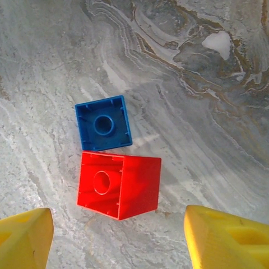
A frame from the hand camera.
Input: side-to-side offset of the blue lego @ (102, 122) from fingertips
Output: Probably 1.0 cm to the left.
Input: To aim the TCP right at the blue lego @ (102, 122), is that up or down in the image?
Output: That's a move up.
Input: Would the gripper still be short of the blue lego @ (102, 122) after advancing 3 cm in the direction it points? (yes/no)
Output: Yes.
